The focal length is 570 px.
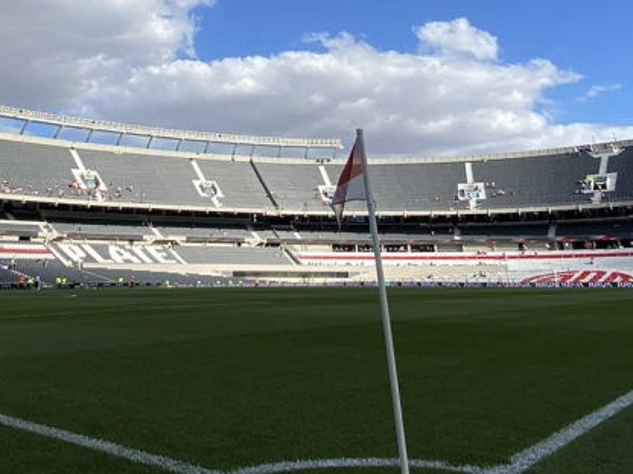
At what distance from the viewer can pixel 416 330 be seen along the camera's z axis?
42.7 ft

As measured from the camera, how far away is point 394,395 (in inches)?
121

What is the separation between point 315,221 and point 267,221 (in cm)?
634

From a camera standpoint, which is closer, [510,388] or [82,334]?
[510,388]

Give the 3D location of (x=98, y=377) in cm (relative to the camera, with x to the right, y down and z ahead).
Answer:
(-268, 173, 668)

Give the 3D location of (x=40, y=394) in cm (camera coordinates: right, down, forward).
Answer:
(-291, 166, 566)

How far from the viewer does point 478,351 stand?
31.0 ft

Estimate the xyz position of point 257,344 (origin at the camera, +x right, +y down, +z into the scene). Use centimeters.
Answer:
(-108, 194, 1025)

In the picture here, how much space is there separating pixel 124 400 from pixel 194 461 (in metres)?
2.07

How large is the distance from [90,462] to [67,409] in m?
1.64

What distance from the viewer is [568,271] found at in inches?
2485

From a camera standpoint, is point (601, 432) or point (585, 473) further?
point (601, 432)

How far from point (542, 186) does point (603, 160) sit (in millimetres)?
7591

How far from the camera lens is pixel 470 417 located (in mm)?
5149

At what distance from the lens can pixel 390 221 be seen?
75742 millimetres

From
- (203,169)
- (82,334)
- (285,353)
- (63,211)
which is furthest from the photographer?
(203,169)

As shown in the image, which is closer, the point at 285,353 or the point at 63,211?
the point at 285,353

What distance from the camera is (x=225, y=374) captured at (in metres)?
7.07

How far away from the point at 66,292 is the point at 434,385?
1285 inches

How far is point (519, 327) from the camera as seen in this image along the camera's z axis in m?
13.6

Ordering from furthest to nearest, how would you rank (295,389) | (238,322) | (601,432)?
(238,322) → (295,389) → (601,432)

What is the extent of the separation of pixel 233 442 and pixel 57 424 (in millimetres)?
1594

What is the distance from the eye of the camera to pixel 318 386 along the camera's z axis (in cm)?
650
